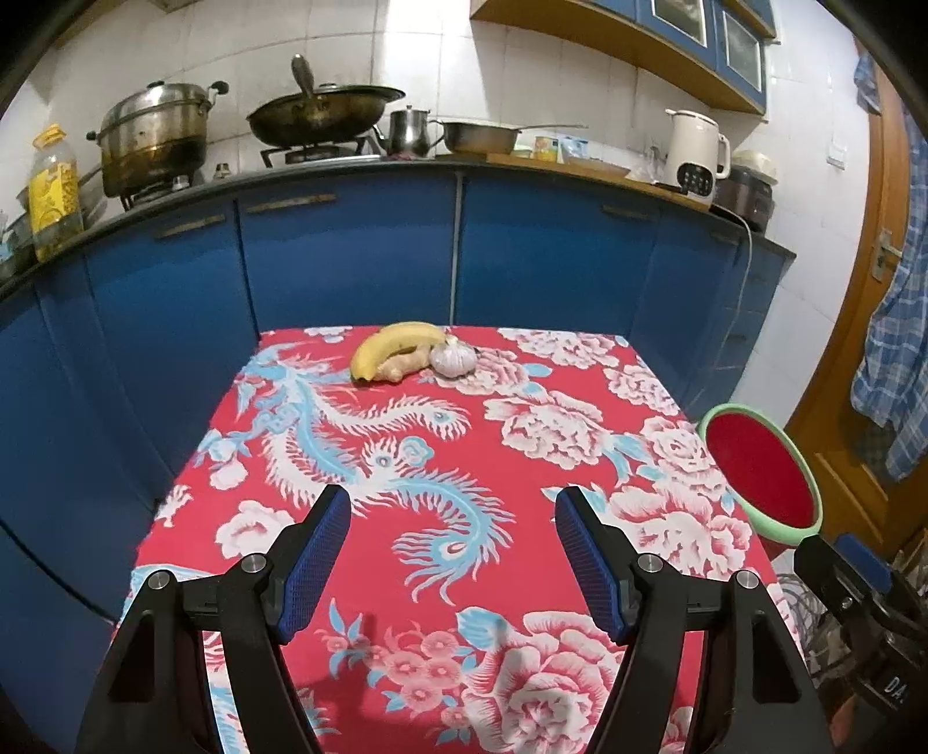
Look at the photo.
- Consider two statements: the kettle is to the right of the garlic bulb, and the kettle is to the left of the garlic bulb. Which statement fails, the second claim or the first claim?
- The second claim
- Suppose the wok was accidentally set down in the kettle's spot. To return it, should it go right or left in this view?
- Left
- To make the garlic bulb as far from the camera as the kettle, which way would the garlic bulb need to move, away from the camera or toward the camera?
- Away from the camera
- Which way should the wok slide to reach the farther side edge of the photo, left or right?
- Right
